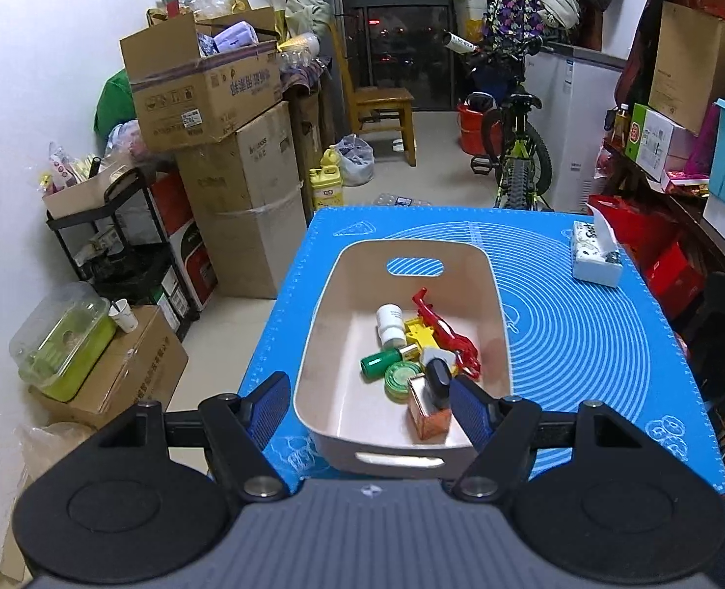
Find the depth of the beige bin located at column 323, row 335. Reply in plain English.
Close to 16.7 inches.

Find the depth of the white bottle located at column 390, row 322. Reply in plain English.
Close to 19.4 inches.

Find the depth of the green bottle located at column 379, row 362. Reply in plain English.
Close to 18.1 inches.

Find the depth of the orange box located at column 428, row 414. Reply in plain English.
Close to 14.1 inches.

Find the depth of the yellow toy located at column 418, row 333. Reply in plain English.
Close to 19.4 inches.

Find the depth of the tissue box located at column 595, row 258. Reply in plain English.
Close to 21.2 inches.

How far does the green bottle located at column 379, row 362 sit from the beige bin located at column 323, row 335? Reply in plain English.
About 3.4 inches apart.

